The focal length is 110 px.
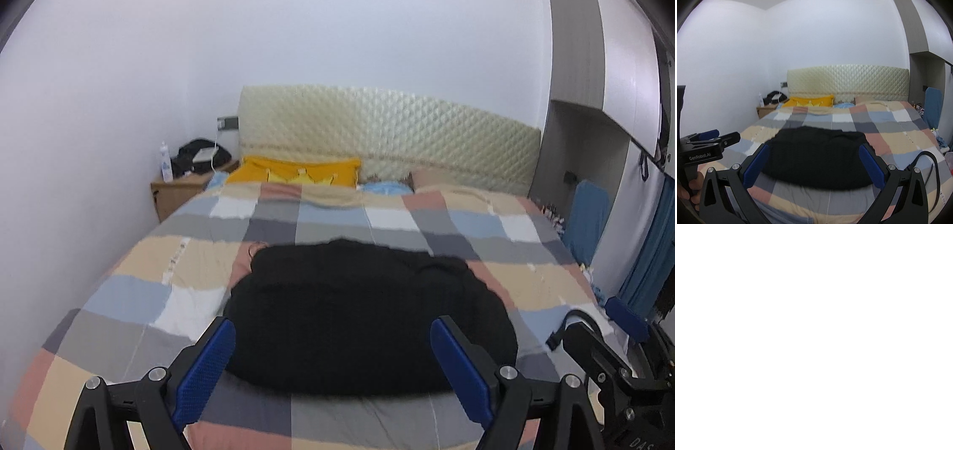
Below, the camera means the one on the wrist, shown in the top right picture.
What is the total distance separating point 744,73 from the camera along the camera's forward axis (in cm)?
123.6

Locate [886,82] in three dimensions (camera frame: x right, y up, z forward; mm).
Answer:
(911, 396, 1072)

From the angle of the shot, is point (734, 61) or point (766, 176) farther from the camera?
point (734, 61)

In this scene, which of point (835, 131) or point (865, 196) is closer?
point (865, 196)

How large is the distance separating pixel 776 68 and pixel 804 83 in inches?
24.99

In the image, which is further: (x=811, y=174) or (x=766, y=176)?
(x=766, y=176)

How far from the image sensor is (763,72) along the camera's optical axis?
161.2cm

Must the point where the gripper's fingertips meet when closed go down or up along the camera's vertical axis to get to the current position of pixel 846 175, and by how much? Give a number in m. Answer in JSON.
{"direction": "down", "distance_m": 0.191}

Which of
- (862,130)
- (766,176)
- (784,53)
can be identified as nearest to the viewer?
(766,176)

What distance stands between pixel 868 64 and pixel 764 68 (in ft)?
5.515

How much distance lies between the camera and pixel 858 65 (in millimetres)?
1149

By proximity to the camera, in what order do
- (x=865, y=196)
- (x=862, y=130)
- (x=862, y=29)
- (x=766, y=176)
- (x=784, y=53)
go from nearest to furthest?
(x=865, y=196), (x=766, y=176), (x=862, y=130), (x=862, y=29), (x=784, y=53)

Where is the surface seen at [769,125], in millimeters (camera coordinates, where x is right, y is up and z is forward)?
(-442, -115, 980)

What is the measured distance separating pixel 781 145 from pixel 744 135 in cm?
61.8

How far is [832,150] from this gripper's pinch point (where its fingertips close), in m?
0.313

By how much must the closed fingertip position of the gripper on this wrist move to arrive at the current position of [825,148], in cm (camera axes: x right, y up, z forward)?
(4.6, -10.7, 29.3)

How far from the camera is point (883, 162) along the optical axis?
0.233ft

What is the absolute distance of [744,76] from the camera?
49.49 inches

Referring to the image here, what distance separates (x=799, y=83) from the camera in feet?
4.907

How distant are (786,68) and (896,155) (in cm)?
175.5

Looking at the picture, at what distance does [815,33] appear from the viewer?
3.953ft

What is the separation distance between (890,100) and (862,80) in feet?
1.539

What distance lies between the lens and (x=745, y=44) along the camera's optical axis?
3.568ft

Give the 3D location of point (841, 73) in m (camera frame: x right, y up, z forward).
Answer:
(0.353, 0.513, 1.263)

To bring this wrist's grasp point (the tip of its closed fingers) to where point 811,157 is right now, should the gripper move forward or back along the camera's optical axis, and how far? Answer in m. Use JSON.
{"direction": "forward", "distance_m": 0.264}

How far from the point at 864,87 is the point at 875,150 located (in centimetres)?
91.0

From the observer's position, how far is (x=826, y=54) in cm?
129.1
